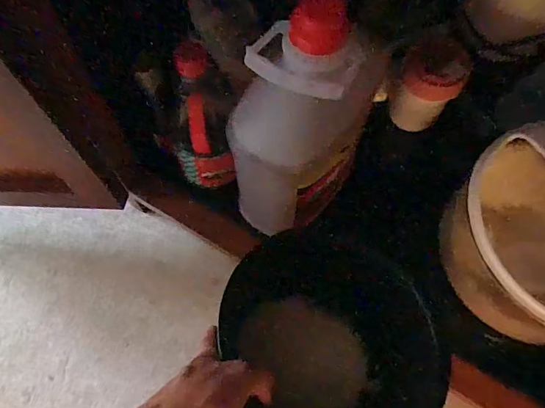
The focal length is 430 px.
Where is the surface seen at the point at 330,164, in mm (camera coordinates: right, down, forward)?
(65, -44, 477)

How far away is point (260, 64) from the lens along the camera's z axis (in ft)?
1.15

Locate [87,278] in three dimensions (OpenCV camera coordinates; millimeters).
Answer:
(-306, 123, 709)

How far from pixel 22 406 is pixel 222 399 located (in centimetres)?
47.3

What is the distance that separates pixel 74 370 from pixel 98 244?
0.20m

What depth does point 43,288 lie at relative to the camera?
69.4 centimetres

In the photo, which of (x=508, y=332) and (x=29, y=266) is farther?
(x=29, y=266)

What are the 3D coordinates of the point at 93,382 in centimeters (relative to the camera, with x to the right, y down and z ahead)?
(-26.8, 26.8, 64.5)

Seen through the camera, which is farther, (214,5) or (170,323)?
(170,323)

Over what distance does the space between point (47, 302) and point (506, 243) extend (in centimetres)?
68.8

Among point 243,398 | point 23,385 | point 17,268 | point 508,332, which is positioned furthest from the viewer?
point 17,268

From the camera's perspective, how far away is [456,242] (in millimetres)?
552

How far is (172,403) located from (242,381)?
58mm

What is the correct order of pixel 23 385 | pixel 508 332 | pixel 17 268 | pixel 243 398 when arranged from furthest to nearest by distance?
pixel 17 268, pixel 23 385, pixel 508 332, pixel 243 398

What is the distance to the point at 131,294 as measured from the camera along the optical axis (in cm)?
69.4

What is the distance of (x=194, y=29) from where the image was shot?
1.789 ft

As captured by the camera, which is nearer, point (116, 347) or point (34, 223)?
point (116, 347)

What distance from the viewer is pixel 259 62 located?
0.35 m

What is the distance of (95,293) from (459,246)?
1.817 feet

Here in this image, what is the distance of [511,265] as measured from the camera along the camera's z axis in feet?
1.86

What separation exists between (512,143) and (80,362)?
0.69 m

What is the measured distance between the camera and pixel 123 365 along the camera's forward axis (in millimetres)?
652

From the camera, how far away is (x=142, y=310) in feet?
2.24
